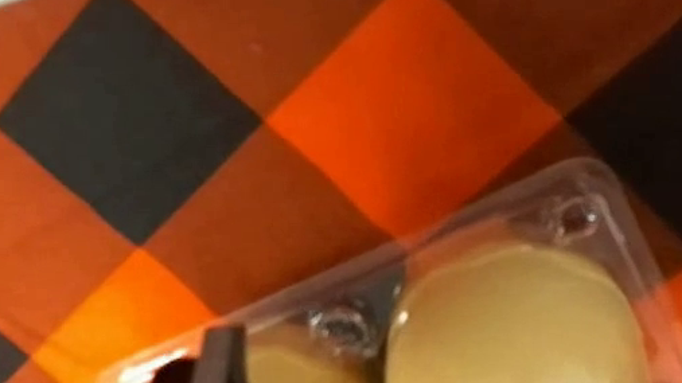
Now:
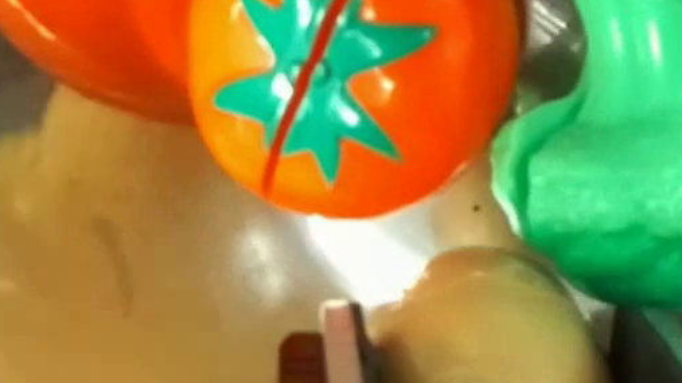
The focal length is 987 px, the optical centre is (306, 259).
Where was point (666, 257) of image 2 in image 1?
out of view
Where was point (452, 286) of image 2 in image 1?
moved
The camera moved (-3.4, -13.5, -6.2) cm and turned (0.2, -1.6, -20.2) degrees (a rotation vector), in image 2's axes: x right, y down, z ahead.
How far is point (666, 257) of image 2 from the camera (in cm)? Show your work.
Match in image 1: out of view, so can't triangulate
Depth ~ 14.1 cm
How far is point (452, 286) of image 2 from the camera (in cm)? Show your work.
Match in image 1: it moved, so can't triangulate
Depth ~ 15.8 cm
